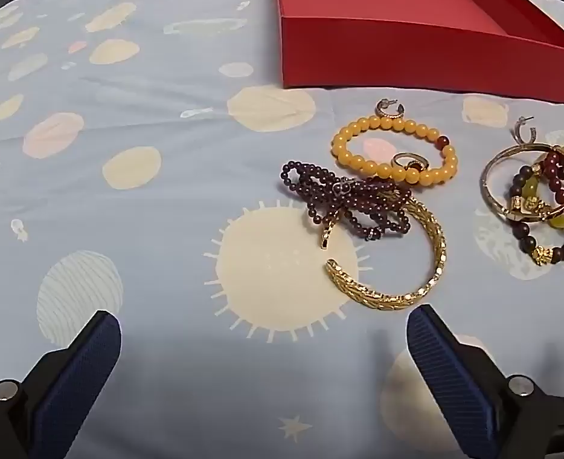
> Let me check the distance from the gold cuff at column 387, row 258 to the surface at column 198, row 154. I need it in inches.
4.5 in
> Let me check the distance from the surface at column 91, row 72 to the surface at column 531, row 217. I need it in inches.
12.6 in
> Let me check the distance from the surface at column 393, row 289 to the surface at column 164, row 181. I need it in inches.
4.9 in
